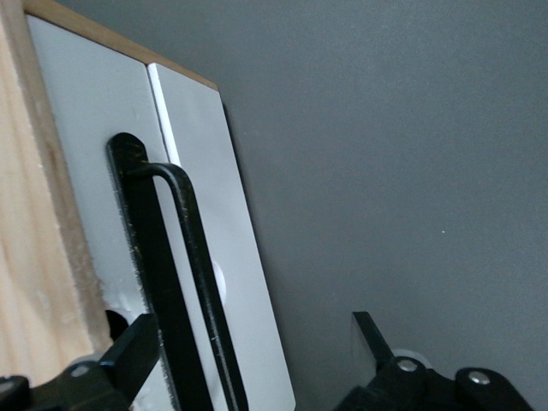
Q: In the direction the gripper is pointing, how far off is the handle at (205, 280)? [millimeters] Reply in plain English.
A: The remaining forward travel before the fingers are even with the handle at (205, 280) is 19 millimeters.
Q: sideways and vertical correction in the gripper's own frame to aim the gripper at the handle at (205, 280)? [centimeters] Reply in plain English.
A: To line the gripper up with the handle at (205, 280) in its own frame, it should move 2.9 centimeters to the left and 2.2 centimeters up.
